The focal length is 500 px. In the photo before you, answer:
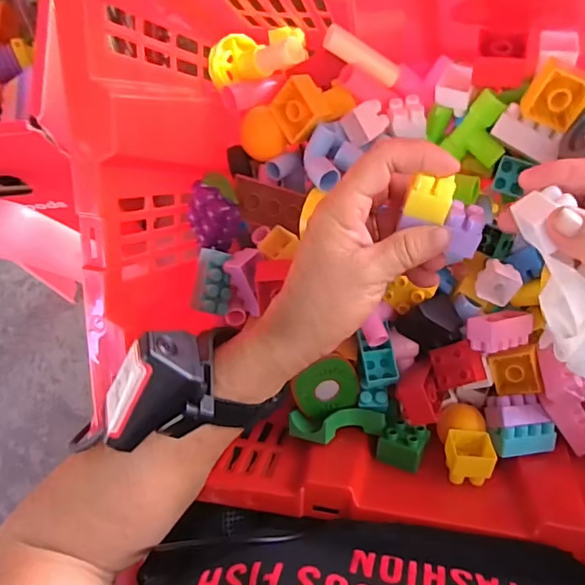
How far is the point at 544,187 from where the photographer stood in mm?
255

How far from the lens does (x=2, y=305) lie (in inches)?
40.05

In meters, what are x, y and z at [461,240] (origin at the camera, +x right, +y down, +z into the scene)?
(0.099, -0.029, 0.291)

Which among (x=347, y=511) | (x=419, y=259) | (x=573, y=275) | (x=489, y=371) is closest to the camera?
(x=573, y=275)

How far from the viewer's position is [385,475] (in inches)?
13.63

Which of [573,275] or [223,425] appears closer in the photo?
[573,275]

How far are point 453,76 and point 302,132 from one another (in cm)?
11.1

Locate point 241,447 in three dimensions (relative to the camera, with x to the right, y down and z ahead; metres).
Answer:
(-0.038, 0.120, 0.376)

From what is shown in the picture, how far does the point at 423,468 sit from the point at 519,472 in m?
0.07

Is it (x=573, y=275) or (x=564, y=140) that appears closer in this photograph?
(x=573, y=275)

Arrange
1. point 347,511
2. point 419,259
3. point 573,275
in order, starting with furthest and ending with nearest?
point 347,511
point 419,259
point 573,275

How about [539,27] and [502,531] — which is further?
[539,27]

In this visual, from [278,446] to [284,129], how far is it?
0.770 feet

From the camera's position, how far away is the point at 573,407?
1.155ft

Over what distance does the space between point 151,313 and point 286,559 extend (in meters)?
0.19

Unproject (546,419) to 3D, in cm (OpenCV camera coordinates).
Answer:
(18.9, 9.5, 35.0)

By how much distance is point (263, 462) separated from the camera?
1.175 ft

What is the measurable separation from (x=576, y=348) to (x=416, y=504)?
0.505ft

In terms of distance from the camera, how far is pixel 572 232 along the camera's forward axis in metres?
0.23

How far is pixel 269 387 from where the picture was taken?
0.30 m

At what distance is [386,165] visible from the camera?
267 mm

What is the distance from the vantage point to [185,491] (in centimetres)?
30.6

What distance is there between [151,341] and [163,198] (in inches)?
6.09
